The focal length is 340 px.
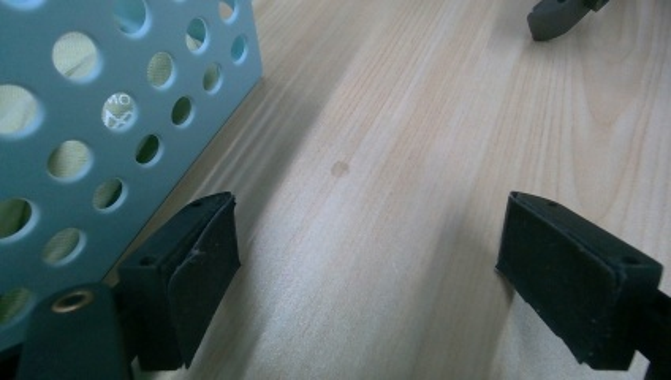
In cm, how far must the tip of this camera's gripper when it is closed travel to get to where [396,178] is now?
1.6

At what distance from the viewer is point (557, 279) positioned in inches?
2.78

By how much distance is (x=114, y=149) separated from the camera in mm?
82

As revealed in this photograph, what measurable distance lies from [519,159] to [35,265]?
0.141 meters

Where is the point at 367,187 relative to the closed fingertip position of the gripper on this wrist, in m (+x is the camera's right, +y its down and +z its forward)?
(0.001, -0.008, 0.001)

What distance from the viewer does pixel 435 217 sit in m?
0.110

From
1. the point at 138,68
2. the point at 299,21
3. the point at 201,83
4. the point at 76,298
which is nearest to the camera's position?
the point at 76,298

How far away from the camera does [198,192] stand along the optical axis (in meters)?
0.113

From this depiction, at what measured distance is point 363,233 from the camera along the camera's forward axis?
0.107 metres

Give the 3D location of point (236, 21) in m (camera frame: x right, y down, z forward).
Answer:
(-0.031, -0.052, 0.106)

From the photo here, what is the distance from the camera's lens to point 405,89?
0.447 feet

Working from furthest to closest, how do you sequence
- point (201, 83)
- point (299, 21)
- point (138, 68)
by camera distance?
point (299, 21), point (201, 83), point (138, 68)

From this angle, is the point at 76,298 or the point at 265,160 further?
the point at 265,160

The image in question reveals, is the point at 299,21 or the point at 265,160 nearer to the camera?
the point at 265,160

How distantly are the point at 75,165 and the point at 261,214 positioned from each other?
0.164 ft

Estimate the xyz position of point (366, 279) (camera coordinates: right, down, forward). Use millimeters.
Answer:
(9, 26, 100)

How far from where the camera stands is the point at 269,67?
14.1cm

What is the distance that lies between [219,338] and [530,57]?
15.9 cm

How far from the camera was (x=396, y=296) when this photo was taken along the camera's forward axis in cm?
9.7

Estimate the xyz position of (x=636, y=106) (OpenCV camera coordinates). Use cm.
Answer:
(11.8, -3.3, 13.3)

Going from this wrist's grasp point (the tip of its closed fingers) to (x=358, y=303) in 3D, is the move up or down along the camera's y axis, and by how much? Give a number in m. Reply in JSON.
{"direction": "down", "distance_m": 0.024}

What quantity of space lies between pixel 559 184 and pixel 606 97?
0.051 metres

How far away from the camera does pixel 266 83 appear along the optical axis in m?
0.137

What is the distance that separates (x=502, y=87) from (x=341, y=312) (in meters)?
0.109

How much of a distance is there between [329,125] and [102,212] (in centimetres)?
7.6

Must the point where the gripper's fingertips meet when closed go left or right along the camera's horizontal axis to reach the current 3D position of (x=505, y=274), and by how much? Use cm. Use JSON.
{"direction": "right", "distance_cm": 4.0}

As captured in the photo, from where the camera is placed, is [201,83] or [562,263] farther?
[201,83]
